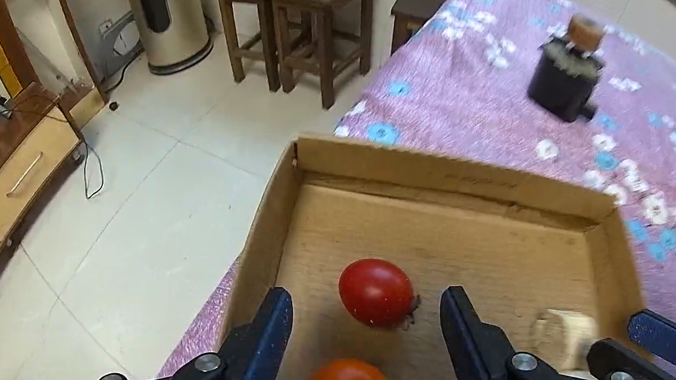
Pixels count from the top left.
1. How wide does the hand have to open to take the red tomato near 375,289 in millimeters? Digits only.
33
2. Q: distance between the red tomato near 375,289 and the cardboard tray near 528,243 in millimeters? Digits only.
112
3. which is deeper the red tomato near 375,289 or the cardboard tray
cardboard tray
